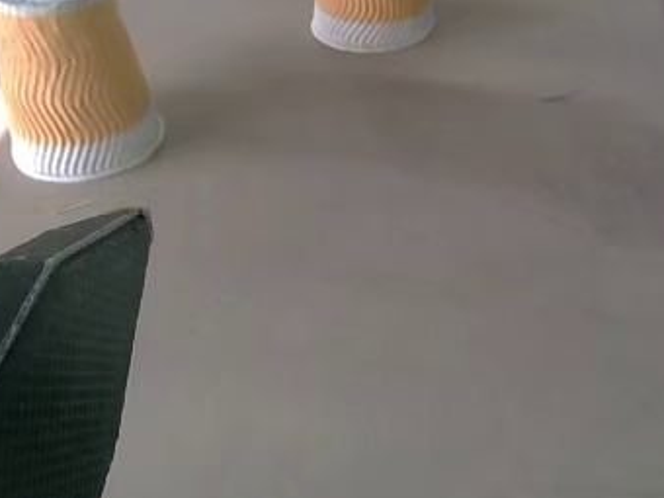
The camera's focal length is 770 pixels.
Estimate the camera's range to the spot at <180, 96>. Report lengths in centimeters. Around 40.4 cm.
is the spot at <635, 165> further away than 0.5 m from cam no
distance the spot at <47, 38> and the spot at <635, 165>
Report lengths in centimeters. They're about 26.4 cm apart.
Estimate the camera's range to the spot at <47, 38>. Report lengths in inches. 12.4 in.
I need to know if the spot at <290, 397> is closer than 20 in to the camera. yes
